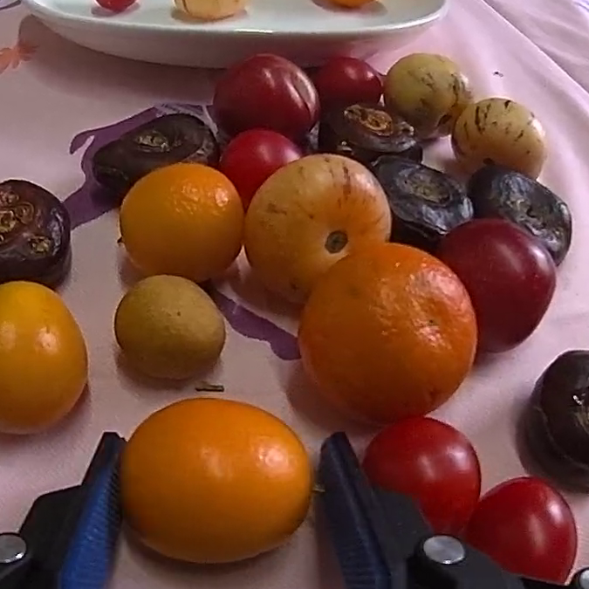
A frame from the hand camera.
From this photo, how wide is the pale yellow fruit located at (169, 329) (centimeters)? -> Approximately 2.8 centimeters
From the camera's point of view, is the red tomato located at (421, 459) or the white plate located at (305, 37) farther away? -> The white plate
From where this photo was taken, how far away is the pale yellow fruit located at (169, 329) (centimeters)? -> Approximately 13.3 centimeters
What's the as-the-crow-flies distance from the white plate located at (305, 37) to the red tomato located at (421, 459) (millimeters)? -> Approximately 173 millimeters
